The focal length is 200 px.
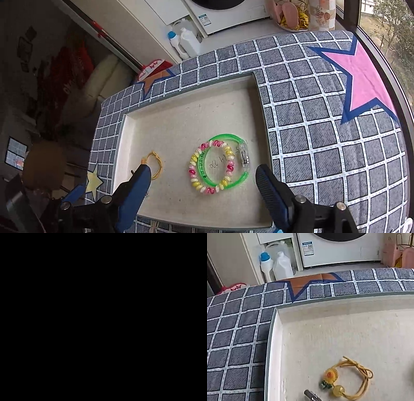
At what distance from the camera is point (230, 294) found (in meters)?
0.403

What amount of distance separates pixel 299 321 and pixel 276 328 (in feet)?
0.137

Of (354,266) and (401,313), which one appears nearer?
(401,313)

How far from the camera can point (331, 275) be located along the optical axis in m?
0.377

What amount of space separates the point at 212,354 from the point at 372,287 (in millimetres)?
301

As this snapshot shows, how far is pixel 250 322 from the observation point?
0.331 meters

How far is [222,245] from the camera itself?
94.3 centimetres

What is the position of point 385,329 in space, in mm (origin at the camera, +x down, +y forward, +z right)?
(16, 268, 107)

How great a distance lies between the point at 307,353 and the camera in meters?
0.261

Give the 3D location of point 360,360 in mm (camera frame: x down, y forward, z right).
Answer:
(54, 239, 63)

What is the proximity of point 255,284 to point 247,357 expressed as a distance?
0.997 m

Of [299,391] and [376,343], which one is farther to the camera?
[376,343]

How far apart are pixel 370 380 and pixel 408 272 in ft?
0.844

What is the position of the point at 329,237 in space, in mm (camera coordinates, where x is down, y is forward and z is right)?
(-549, 1267, 120)

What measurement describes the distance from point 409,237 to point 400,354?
4.443 ft

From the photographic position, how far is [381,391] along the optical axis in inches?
8.02

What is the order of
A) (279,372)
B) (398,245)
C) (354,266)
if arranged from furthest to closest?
(354,266), (398,245), (279,372)

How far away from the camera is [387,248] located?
1256 mm

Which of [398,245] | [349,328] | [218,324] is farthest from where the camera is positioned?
[398,245]

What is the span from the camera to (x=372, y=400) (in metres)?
0.198

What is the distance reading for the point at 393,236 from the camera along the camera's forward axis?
1248mm

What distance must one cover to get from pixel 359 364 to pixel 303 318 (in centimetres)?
11.8

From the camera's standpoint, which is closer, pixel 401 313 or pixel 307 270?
pixel 401 313
